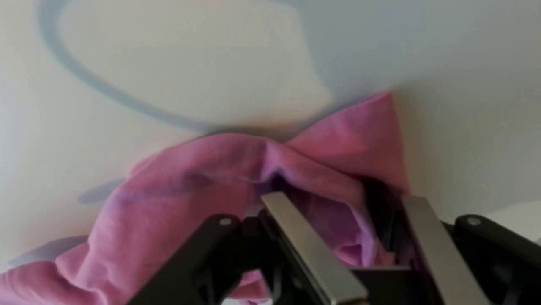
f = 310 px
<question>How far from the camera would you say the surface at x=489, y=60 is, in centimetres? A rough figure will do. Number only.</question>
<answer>14</answer>
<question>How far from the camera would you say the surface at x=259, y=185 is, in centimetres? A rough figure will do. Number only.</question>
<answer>15</answer>
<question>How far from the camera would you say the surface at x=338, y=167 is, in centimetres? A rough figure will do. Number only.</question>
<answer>14</answer>
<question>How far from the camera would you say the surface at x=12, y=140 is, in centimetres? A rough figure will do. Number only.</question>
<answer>16</answer>
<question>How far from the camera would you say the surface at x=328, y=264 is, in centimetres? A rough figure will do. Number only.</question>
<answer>9</answer>
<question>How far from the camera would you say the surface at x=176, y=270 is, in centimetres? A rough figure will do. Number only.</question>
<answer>9</answer>
